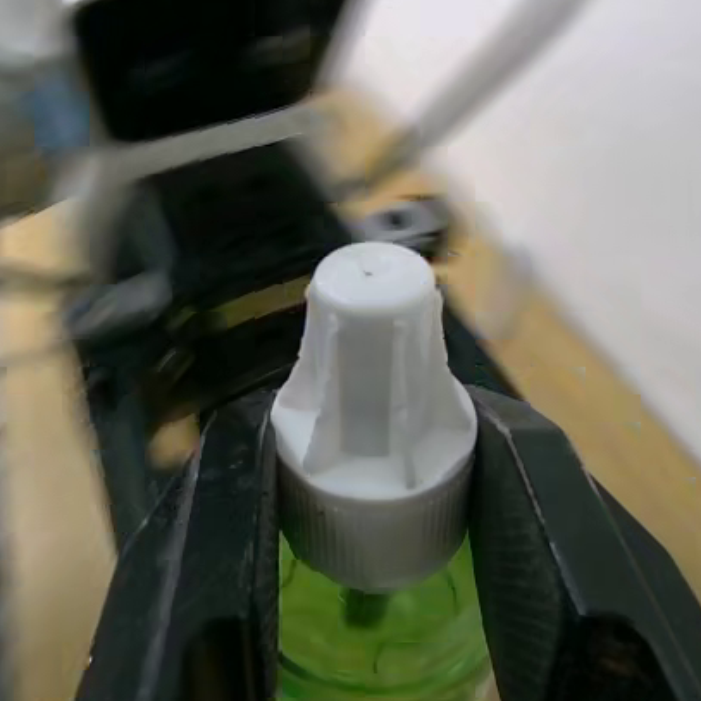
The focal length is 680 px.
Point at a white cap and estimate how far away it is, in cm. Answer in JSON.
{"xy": [372, 417], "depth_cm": 7.8}
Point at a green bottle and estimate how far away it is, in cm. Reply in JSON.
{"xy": [384, 662], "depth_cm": 9.8}
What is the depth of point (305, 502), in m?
0.081
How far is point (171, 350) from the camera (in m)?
0.125
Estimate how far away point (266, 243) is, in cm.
12.8
